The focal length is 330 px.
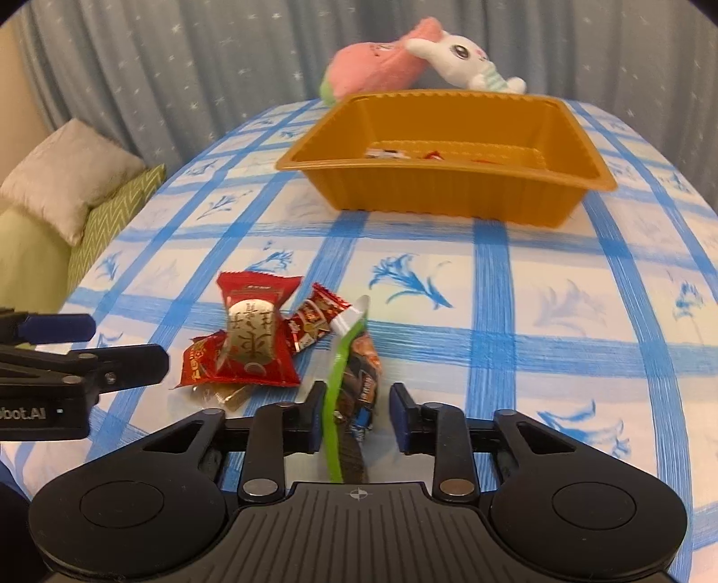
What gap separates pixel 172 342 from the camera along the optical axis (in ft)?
0.74

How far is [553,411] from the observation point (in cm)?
14.8

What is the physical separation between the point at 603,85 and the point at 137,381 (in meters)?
0.95

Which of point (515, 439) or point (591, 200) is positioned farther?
point (591, 200)

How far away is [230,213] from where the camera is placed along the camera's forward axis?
341mm

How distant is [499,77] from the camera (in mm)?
394

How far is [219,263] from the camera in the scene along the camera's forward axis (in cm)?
28.1

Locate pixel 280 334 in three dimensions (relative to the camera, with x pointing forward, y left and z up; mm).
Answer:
(179, 43, -13)

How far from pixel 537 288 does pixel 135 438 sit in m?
0.29

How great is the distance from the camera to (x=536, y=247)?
0.23 m

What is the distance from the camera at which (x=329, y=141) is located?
1.020ft

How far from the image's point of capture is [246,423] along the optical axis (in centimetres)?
8.6

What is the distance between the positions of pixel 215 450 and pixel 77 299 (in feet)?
1.23

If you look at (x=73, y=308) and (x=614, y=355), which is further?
(x=73, y=308)

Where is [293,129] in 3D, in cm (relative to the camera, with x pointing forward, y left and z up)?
(51.3, 11.4, 31.3)

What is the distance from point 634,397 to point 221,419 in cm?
20.3

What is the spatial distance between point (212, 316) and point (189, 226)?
6.59 inches

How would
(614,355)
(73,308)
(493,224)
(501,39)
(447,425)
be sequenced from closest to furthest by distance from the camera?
(447,425)
(614,355)
(493,224)
(73,308)
(501,39)

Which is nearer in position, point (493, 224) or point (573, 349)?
point (573, 349)

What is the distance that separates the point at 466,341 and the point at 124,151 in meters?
1.27

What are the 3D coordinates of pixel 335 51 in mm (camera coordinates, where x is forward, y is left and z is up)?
(617, 57, 609)

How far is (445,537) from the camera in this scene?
44 millimetres

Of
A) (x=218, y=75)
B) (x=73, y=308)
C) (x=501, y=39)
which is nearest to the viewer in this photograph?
(x=73, y=308)
